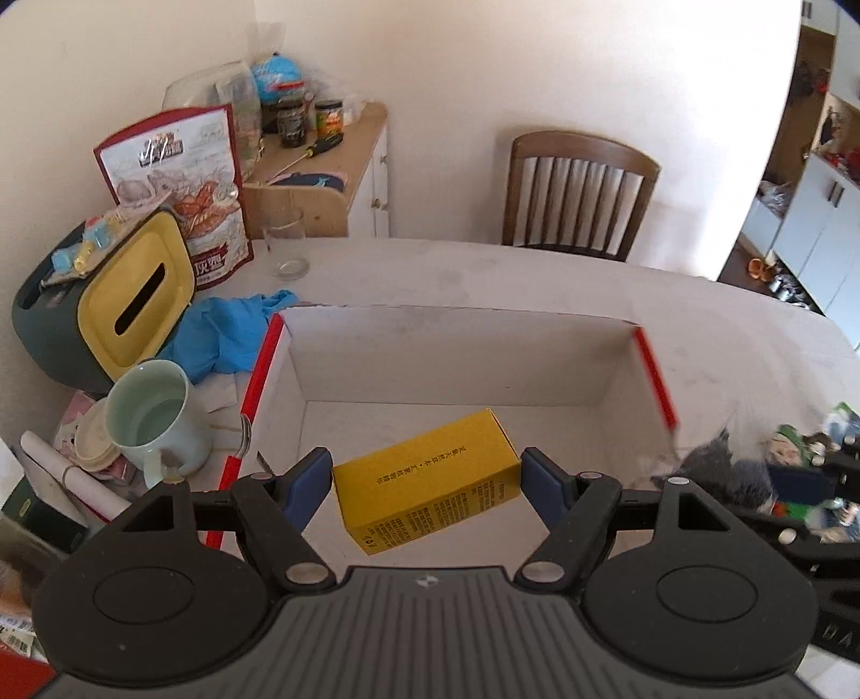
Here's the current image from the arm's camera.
<question>Report the depth value at the chair. Report lengths in cm.</question>
<answer>103.8 cm</answer>
<question>Estimate the camera's range to the yellow-and-dark tissue holder. Report lengths in cm.</question>
<answer>27.8 cm</answer>
<question>ok so the pale green mug and the red snack bag, which one is further away from the camera in this shot</question>
<answer>The red snack bag</answer>
<question>Looking at the picture, what's the actual width of the yellow carton? Report lengths in cm.</question>
<answer>3.4 cm</answer>
<question>Which would the camera see as farther away: the yellow carton or the blue cloth?</question>
<answer>The blue cloth</answer>
